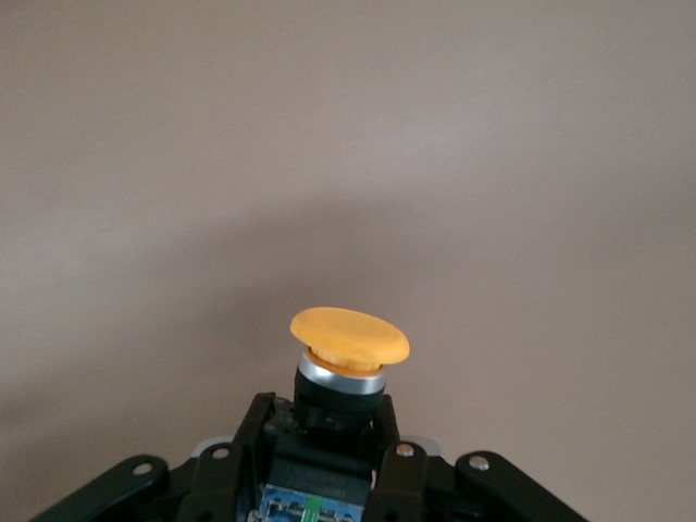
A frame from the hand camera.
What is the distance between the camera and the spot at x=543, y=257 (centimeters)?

42.0 cm.

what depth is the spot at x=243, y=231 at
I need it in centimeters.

42.6 cm.

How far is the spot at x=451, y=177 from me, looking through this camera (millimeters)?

408 mm.

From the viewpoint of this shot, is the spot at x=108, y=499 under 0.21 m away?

Yes.

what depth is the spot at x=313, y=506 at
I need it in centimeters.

13.2 cm.

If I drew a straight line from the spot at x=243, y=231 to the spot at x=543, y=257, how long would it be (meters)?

0.303 m.

